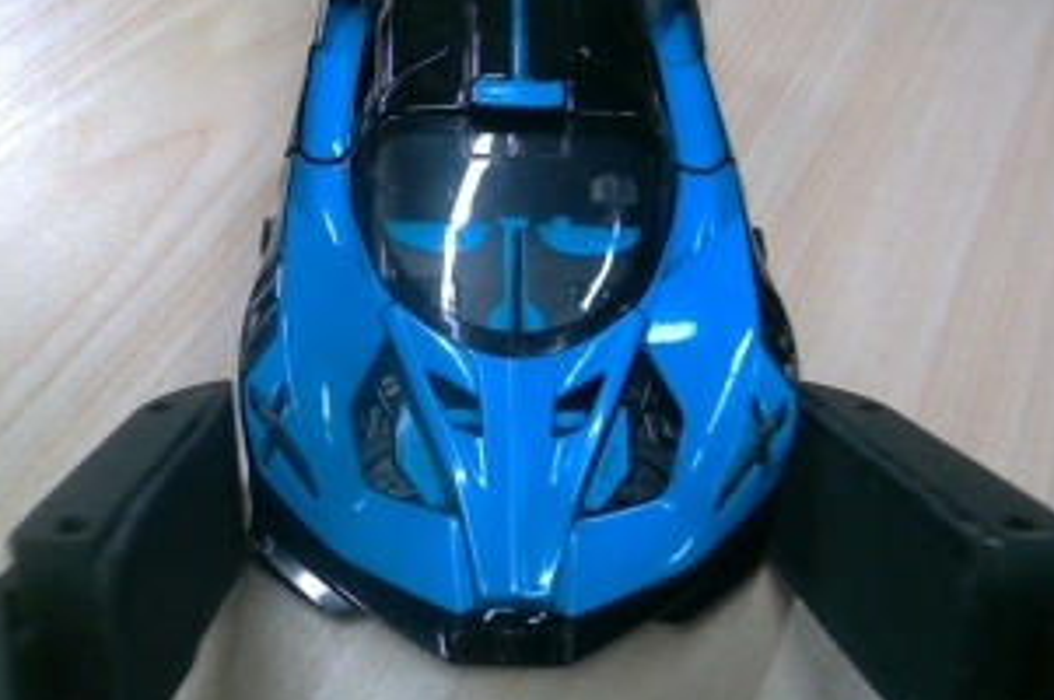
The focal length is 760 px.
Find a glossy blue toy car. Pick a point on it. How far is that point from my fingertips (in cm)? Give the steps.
Where the fingertips would meet: at (496, 432), depth ~ 11.4 cm
Glossy blue toy car: at (519, 355), depth ~ 8.3 cm
Ahead = object depth - fingertip depth = 8.3 - 11.4 = -3.1 cm
Right of the fingertips ~ 0.0 cm
Down from the fingertips ~ -1.0 cm
Total distance = sqrt(ahead**2 + right**2 + down**2) = sqrt((-3.1)**2 + 0.0**2 + (-1.0)**2) = 3.3 cm
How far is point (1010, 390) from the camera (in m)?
0.119
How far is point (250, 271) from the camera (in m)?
0.128
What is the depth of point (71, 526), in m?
0.063
